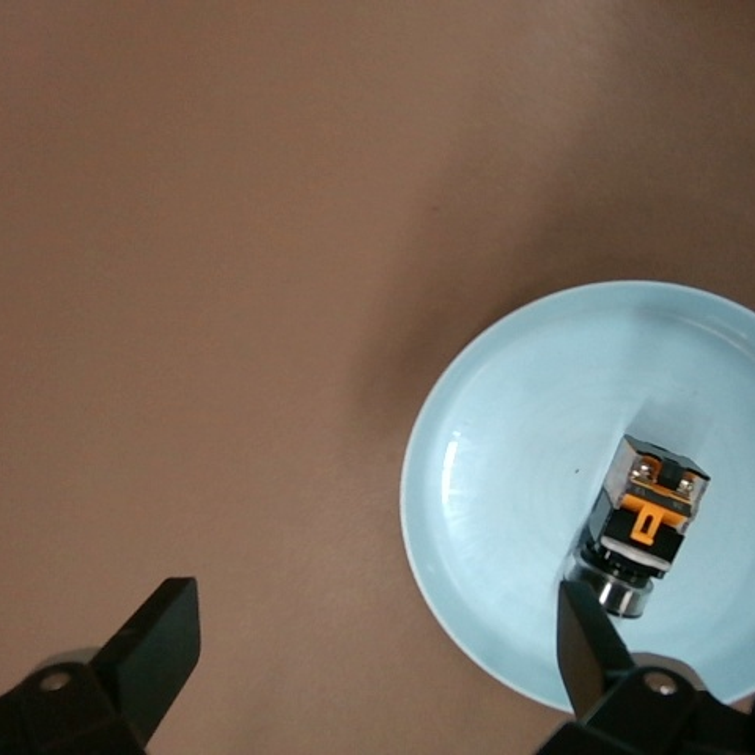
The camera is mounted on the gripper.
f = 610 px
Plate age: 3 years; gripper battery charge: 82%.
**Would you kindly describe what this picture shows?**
A black and orange electrical component with a metallic end rests on a pale blue plate on a brown surface, with two black gripper fingers at the bottom edge.

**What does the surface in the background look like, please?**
It is a plain, smooth brown surface.

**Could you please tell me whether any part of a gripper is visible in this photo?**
Yes, it is.

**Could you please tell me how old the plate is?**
The plate is 3 years old.

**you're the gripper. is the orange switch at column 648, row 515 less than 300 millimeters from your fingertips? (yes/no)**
yes

